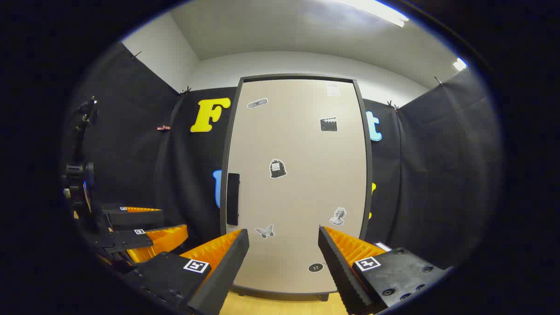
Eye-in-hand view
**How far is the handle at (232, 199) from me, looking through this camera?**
That's 34.7 cm.

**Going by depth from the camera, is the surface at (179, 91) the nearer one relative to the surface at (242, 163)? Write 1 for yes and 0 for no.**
0

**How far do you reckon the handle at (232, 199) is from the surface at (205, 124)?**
About 80.7 cm, straight-line.

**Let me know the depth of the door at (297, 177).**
Maybe 35.1 cm.

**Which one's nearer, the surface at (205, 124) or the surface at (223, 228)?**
Pretty sure it's the surface at (223, 228).

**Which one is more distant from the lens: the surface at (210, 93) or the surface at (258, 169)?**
The surface at (210, 93) is deeper.

